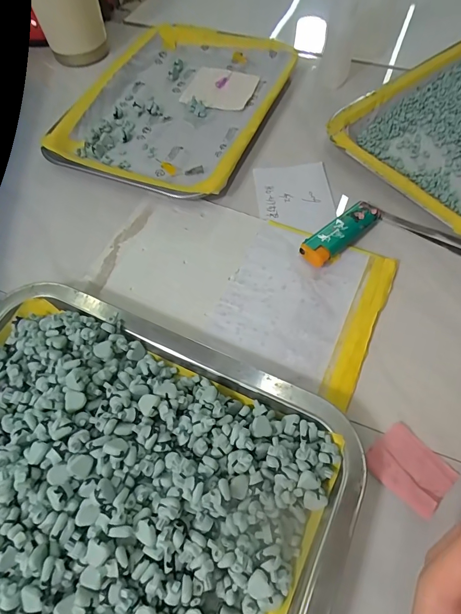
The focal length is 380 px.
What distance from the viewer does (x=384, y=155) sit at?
13.80 inches

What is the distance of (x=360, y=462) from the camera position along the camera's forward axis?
0.676 ft

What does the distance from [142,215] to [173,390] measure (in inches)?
6.64

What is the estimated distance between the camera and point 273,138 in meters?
0.382

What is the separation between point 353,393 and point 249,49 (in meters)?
0.411

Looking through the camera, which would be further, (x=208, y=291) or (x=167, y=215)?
(x=167, y=215)

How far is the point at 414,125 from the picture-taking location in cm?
36.6

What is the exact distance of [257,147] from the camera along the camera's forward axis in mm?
375

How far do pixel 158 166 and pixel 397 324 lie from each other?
0.253 metres

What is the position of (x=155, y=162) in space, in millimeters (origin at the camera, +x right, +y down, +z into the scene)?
(-72, -137, 360)

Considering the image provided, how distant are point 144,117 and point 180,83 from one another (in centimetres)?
7.2

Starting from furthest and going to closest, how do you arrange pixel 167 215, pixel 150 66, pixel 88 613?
1. pixel 150 66
2. pixel 167 215
3. pixel 88 613

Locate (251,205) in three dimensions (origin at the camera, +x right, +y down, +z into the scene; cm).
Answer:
(1.8, -8.8, 32.8)

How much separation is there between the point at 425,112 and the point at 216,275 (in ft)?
0.900

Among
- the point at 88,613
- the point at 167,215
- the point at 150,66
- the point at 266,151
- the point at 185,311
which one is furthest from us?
the point at 150,66

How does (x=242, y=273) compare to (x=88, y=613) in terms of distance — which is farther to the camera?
(x=242, y=273)

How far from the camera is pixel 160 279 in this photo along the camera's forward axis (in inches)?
11.49

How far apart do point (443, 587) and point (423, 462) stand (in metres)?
0.086

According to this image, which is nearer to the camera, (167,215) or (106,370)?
(106,370)

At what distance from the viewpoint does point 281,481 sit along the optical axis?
0.198m

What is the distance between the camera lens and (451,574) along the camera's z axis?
0.143m

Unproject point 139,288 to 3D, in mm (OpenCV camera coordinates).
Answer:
(-70, -14, 289)

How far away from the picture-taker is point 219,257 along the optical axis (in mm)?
300
